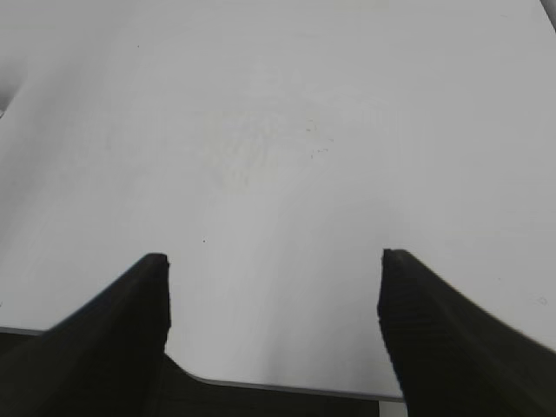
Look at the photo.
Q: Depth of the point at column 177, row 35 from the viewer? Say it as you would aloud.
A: Twenty-three inches
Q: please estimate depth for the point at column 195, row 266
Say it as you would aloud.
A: Fifteen inches
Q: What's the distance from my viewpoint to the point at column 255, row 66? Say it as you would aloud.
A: Twenty-one inches
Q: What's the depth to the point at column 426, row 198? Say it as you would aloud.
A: Sixteen inches
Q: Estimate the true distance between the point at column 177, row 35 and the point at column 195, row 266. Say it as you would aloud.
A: Fourteen inches
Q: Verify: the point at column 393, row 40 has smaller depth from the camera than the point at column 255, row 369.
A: No
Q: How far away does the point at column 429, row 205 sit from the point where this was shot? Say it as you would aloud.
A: Sixteen inches
